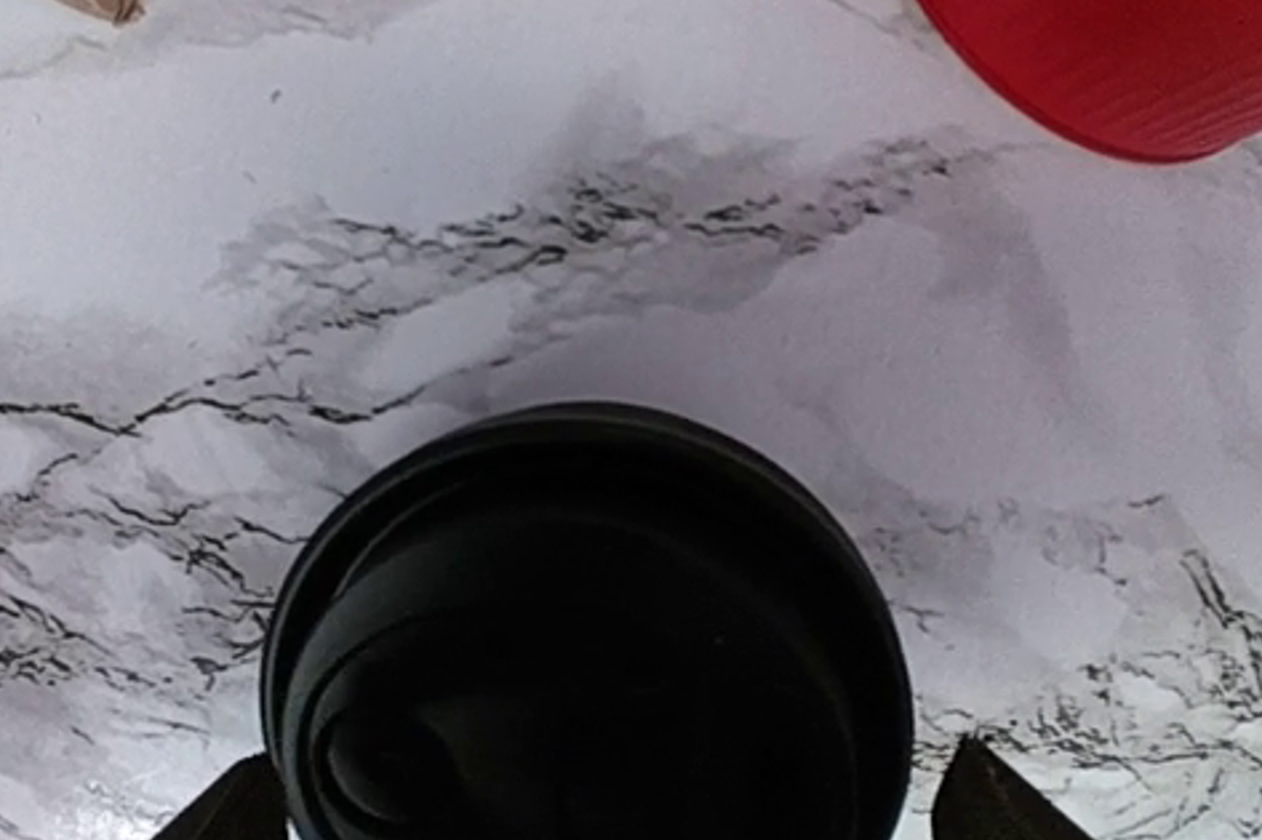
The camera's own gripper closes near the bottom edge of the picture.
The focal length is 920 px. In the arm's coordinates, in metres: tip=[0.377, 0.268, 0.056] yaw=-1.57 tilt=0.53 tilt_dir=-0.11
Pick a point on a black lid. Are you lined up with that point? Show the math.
Black lid: at (585, 681)
Going straight down, the gripper lands at: (611, 813)
Offset right in the image ~ -0.003 m
Offset up in the image ~ 0.018 m
Image right, in the arm's axes = (cos(yaw), sin(yaw)) = (cos(-1.57), sin(-1.57)) = (0.001, -1.000)
Image up, in the arm's axes = (-sin(yaw), cos(yaw)) = (1.000, 0.001)
Move = offset right * image right + offset up * image up = -0.003 * (0.001, -1.000) + 0.018 * (1.000, 0.001) = (0.018, 0.003) m
Goal = tip + move = (0.377, 0.268) + (0.018, 0.003) = (0.395, 0.271) m
Distance to move = sqrt(0.018**2 + 0.003**2) = 0.018 m
Lined up (within 0.02 m)? 0.018 < 0.02, so yes
